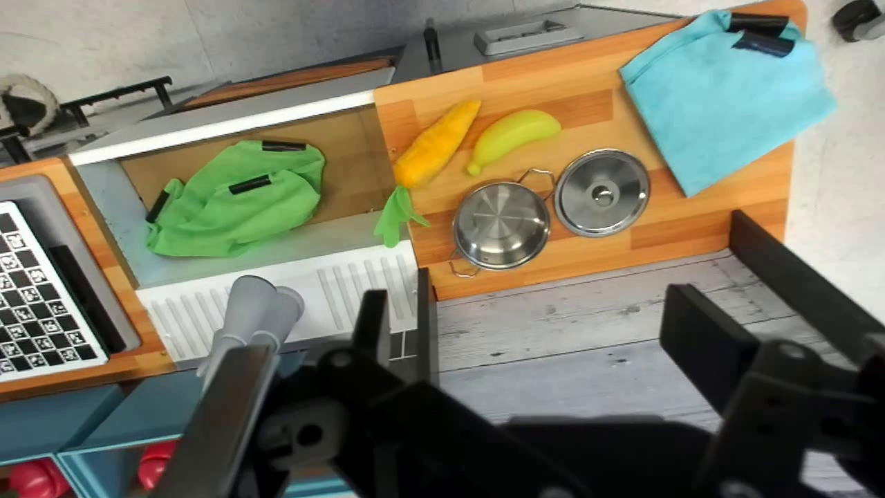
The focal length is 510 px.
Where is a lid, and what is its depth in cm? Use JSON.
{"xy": [600, 199], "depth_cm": 51.6}
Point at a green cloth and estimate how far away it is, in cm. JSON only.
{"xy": [213, 222], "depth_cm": 59.9}
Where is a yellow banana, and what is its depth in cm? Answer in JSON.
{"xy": [529, 125], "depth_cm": 46.5}
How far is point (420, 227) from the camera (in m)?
0.54
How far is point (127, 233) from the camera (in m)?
0.57
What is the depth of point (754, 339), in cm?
12.6
